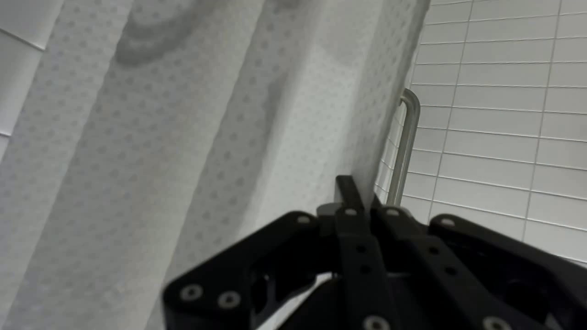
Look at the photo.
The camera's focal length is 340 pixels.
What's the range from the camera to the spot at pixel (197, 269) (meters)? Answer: 0.094 meters
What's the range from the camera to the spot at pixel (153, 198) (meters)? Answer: 0.195 meters
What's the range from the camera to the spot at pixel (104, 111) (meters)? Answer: 0.191 meters
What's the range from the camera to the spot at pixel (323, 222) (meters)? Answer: 0.129 meters
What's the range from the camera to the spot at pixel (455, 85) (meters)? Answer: 0.988 meters
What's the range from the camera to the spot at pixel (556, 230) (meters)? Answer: 0.776 meters
